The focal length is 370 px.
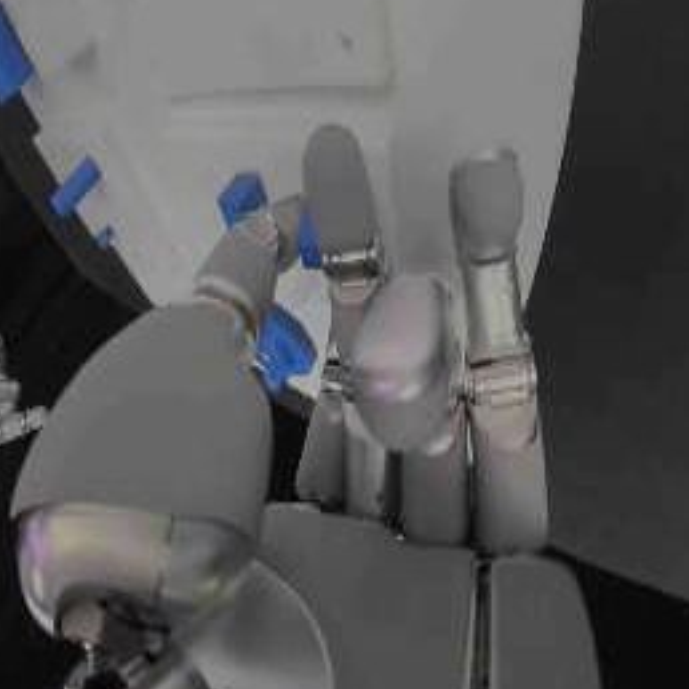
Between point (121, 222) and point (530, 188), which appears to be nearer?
point (530, 188)

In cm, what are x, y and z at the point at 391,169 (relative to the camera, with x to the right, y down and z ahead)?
(1.7, -4.7, 11.8)

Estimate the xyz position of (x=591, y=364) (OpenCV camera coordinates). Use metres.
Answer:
(0.108, 0.009, 0.141)

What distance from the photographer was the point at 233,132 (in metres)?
0.130

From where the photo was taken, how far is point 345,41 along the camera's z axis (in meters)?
0.086

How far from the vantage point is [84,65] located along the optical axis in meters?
0.144

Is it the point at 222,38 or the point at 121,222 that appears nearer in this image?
the point at 222,38

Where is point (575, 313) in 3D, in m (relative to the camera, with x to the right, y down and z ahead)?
(0.091, -0.008, 0.129)

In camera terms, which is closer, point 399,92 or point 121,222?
point 399,92

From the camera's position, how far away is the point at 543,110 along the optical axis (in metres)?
0.084

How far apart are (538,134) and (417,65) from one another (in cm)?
3.7

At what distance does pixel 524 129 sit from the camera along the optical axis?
89mm

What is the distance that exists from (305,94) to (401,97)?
0.034 meters

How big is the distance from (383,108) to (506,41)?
1.63 inches

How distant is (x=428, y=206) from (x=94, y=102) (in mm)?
197

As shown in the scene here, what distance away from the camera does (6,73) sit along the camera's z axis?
14.2 centimetres

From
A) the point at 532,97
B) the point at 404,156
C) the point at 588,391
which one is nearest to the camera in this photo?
the point at 532,97

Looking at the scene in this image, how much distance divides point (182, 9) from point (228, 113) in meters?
0.038

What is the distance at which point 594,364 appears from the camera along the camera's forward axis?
0.140 meters

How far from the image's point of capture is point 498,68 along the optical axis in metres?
0.082

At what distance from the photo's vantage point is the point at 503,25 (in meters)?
0.074

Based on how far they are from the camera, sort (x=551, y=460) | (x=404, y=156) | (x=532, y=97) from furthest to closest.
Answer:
1. (x=551, y=460)
2. (x=404, y=156)
3. (x=532, y=97)

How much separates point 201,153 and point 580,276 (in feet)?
0.536
